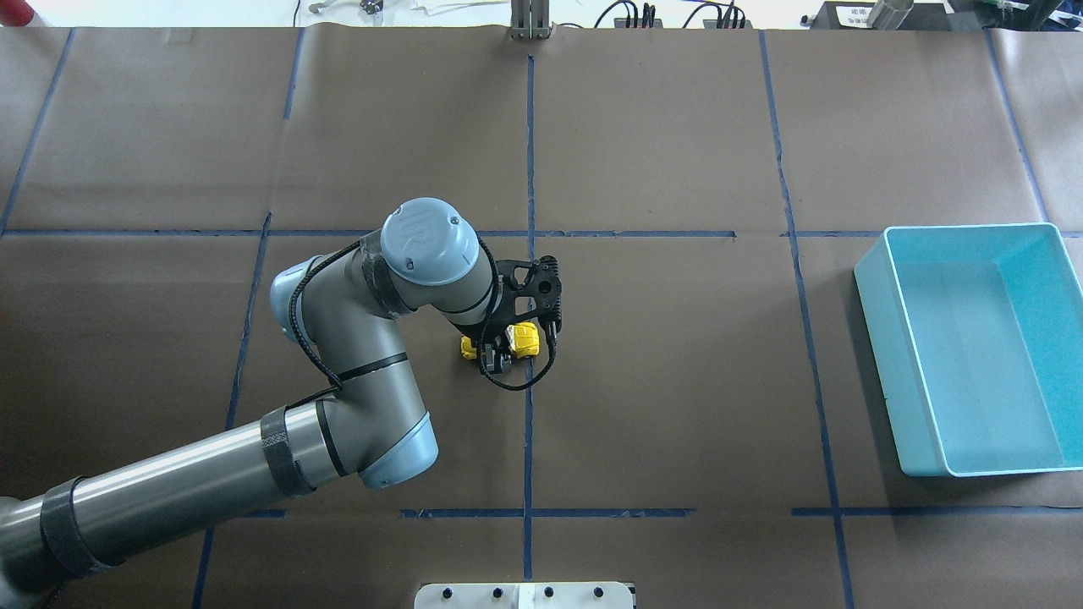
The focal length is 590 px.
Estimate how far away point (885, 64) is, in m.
1.022
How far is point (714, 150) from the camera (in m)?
0.951
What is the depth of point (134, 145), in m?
0.945
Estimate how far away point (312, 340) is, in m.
0.551
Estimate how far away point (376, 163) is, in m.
0.938
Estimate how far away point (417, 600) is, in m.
0.709
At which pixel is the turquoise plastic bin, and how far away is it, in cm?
(975, 331), 83.9 cm
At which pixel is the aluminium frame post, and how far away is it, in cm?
(530, 19), 99.0 cm
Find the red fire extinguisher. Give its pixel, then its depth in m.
(13, 13), 1.141 m
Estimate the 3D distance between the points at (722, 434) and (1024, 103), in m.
0.787
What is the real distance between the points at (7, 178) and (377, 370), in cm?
82.7
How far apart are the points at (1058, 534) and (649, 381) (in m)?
0.551
